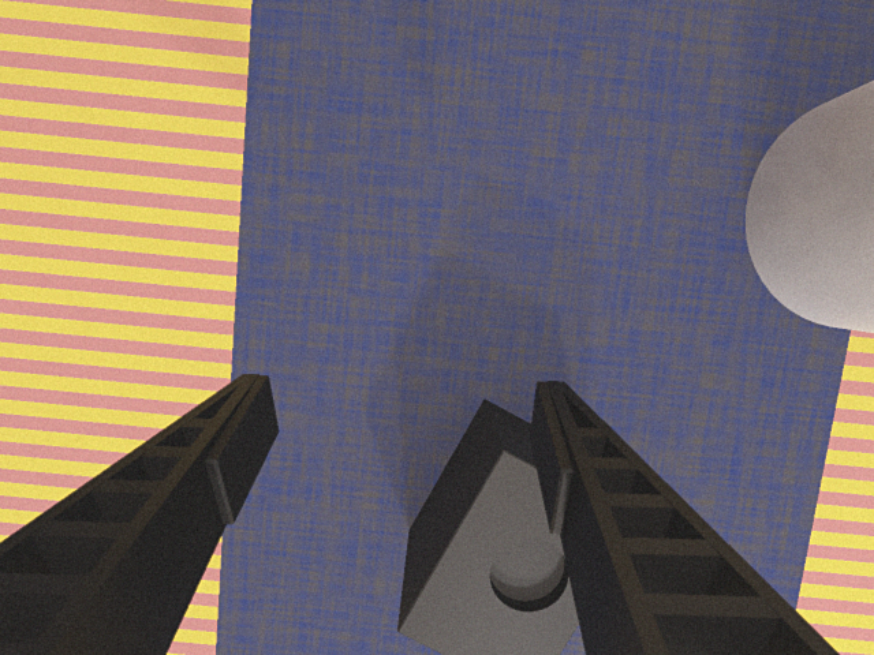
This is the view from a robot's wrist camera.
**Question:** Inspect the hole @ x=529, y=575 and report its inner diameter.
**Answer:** 2.7 centimeters

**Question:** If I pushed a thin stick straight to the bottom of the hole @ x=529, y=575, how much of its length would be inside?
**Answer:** 0.6 centimeters

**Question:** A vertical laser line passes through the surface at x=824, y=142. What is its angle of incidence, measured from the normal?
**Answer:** 89°

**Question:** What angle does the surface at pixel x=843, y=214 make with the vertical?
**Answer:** 1°

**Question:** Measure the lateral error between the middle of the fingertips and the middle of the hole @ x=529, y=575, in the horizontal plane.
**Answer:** 8.0 centimeters

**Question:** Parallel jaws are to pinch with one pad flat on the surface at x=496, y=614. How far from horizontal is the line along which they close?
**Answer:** 90°

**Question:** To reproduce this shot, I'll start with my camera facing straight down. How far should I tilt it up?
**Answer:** 6°

